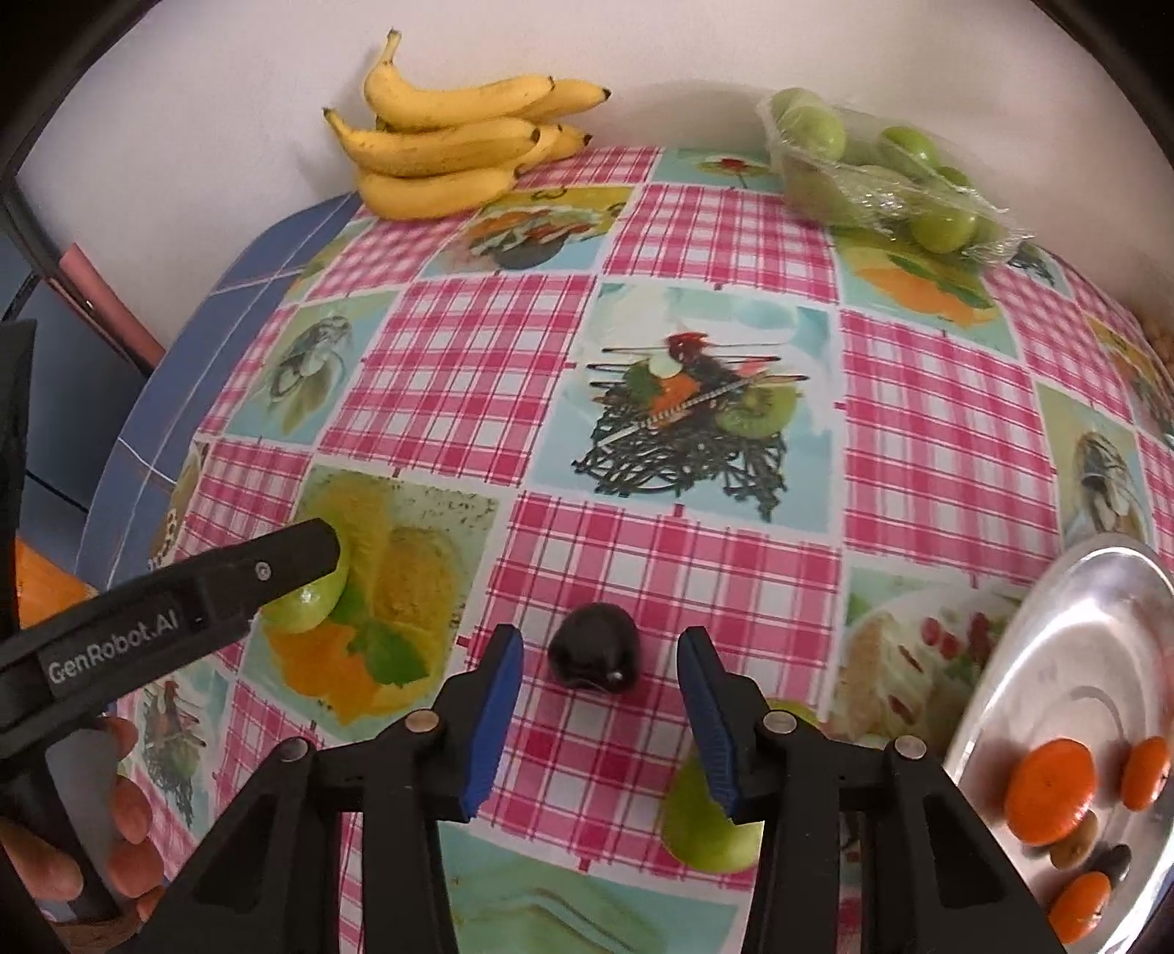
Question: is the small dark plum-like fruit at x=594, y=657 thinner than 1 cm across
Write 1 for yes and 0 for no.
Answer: 0

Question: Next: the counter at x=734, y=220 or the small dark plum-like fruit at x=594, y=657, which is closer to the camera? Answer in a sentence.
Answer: Between the counter at x=734, y=220 and the small dark plum-like fruit at x=594, y=657, the lens is nearest to the small dark plum-like fruit.

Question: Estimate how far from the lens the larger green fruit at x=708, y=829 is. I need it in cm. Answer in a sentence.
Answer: In this image, the depth of the larger green fruit at x=708, y=829 is roughly 9.1 cm.

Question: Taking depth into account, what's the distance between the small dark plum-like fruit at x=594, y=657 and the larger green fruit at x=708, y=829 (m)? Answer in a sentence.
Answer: A string stretched from the small dark plum-like fruit at x=594, y=657 to the larger green fruit at x=708, y=829 would measure 0.058 m.

